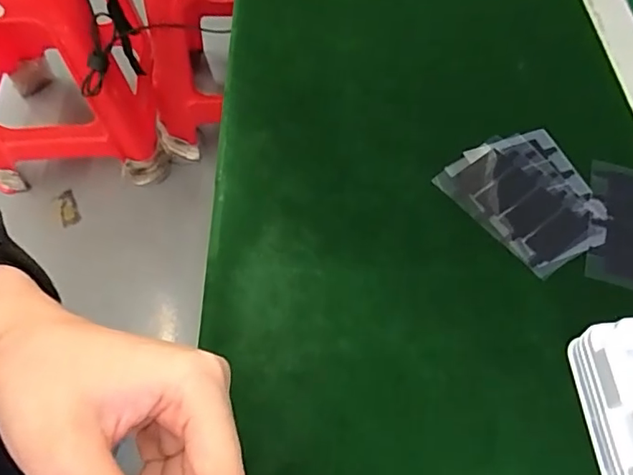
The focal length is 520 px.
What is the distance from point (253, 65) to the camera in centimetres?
39.0

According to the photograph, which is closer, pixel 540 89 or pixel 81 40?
pixel 540 89

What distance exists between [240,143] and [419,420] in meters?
0.205

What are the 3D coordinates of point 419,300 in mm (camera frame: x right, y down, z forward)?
(58, 35, 292)

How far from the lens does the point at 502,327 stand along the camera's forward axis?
0.283 meters

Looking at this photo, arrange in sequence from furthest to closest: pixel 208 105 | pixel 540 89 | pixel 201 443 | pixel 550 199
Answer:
pixel 208 105 → pixel 540 89 → pixel 550 199 → pixel 201 443

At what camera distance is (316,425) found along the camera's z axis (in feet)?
0.826

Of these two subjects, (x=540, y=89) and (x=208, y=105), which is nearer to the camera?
(x=540, y=89)

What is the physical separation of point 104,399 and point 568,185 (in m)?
0.292

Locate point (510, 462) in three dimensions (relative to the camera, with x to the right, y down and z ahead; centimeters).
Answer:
(9.4, 10.9, 24.7)

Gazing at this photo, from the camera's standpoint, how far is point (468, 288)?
29.7 cm

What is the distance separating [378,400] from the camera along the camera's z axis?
25.9 centimetres

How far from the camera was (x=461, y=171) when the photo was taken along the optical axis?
34.0 centimetres

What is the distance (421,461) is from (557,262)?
0.143m

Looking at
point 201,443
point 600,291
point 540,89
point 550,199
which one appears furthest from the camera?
point 540,89

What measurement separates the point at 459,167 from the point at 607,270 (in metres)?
0.111

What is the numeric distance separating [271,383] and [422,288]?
0.099 meters

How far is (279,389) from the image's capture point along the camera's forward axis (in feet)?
0.860

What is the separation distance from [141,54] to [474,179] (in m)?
1.077

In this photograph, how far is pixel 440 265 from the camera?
30.5cm

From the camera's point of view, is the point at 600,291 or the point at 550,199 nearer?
the point at 600,291

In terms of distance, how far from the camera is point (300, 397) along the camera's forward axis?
0.260m

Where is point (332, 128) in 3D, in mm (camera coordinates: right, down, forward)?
(12, -76, 363)
